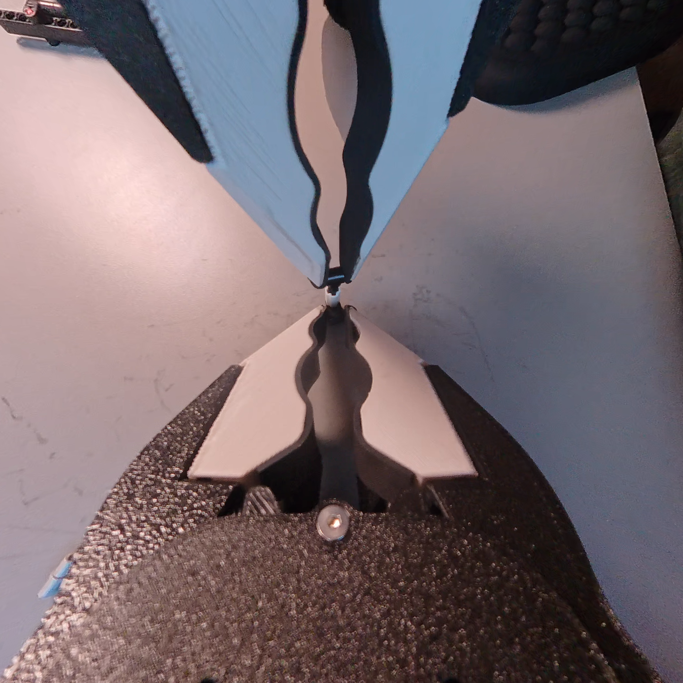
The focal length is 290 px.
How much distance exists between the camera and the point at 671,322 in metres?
0.158

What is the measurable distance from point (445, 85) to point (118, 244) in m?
0.175

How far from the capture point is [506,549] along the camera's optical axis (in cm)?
5.2

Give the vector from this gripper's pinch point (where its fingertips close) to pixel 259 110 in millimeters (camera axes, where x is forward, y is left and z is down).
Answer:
(-93, 17, -34)

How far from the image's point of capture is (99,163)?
170 millimetres

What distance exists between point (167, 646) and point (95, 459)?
134mm

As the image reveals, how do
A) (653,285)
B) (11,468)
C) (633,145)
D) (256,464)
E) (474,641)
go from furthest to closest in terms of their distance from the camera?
(633,145)
(653,285)
(11,468)
(256,464)
(474,641)

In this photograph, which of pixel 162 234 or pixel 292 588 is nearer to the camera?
pixel 292 588

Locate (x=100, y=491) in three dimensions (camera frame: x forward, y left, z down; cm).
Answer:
(13.2, 11.1, 6.9)

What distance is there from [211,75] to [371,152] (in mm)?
40

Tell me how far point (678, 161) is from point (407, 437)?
25.7cm

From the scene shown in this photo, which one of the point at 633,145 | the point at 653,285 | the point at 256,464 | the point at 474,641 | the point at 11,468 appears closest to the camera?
the point at 474,641

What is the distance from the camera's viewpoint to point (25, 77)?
18.2 cm

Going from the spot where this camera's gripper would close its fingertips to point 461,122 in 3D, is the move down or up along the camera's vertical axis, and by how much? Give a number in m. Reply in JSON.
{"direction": "up", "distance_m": 0.126}

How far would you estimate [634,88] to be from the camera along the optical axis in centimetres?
19.3

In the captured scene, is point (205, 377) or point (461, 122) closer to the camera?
point (205, 377)

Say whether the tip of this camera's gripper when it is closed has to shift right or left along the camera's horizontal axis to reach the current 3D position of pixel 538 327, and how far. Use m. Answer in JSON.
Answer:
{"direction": "right", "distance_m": 0.107}

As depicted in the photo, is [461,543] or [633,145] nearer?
[461,543]

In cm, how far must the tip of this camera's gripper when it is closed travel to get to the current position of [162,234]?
11.2

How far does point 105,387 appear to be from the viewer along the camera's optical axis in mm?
143

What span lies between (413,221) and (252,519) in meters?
0.166

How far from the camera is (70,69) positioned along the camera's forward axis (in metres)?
0.184

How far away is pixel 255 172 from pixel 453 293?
0.123 metres

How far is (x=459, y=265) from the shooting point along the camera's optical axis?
0.534ft

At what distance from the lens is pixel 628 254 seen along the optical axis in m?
0.166

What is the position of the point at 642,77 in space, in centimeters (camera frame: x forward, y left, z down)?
(21.0, -22.0, -19.3)

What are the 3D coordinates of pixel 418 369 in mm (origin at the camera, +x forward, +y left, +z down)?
(95, -26, 9)
